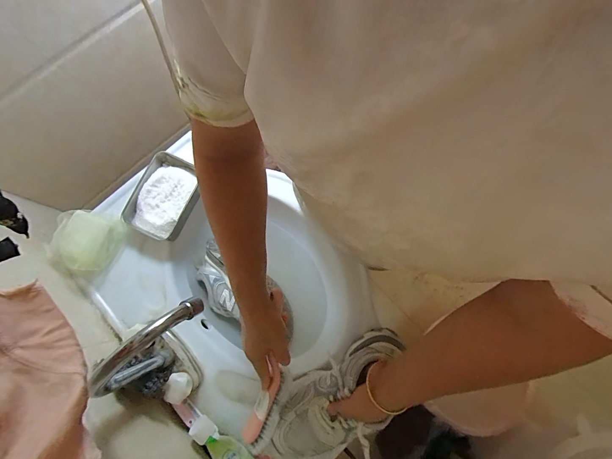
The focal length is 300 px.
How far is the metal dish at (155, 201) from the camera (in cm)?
55.1
